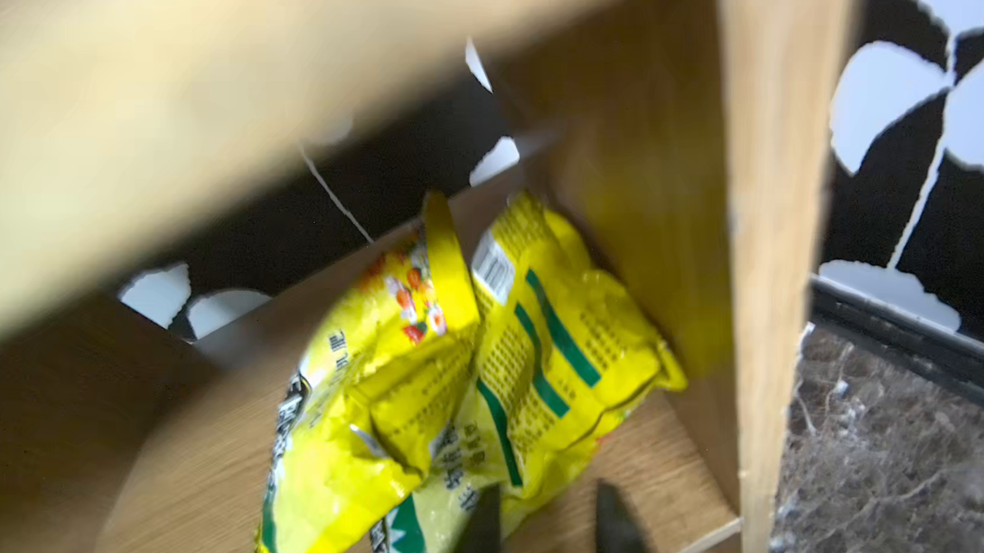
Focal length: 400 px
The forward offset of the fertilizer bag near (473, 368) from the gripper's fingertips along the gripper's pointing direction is 4.7 centimetres.
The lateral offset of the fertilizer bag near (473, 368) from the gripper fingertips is 2.5 centimetres left.
